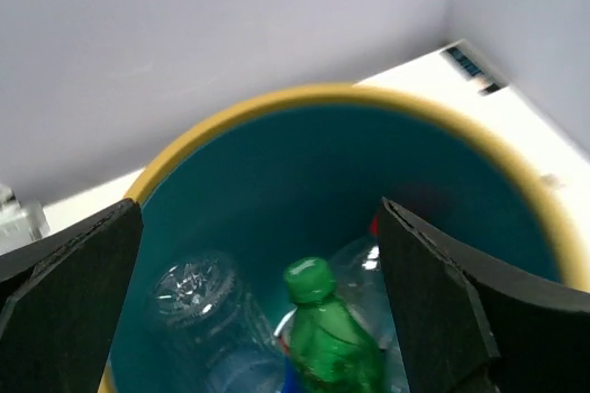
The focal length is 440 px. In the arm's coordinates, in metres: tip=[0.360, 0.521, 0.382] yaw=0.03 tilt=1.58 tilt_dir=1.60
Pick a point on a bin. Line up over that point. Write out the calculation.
Bin: pixel (278, 180)
Where the gripper would land: (306, 361)
Offset right in the picture ≈ -0.014 m
Offset up in the picture ≈ 0.122 m
Picture right, in the arm's axes = (cos(yaw), sin(yaw)) = (cos(0.03), sin(0.03)) = (1.000, 0.030)
Picture up, in the arm's axes = (-sin(yaw), cos(yaw)) = (-0.030, 1.000)
Move = offset right × picture right + offset up × picture up = -0.014 × (1.000, 0.030) + 0.122 × (-0.030, 1.000) = (-0.018, 0.122) m
Target = tip + move = (0.360, 0.521) + (-0.018, 0.122) = (0.342, 0.643) m
Length of the move = √((-0.018)² + 0.122²) = 0.123 m
Already lined up (within 0.02 m)? 0.123 ≥ 0.02, so no
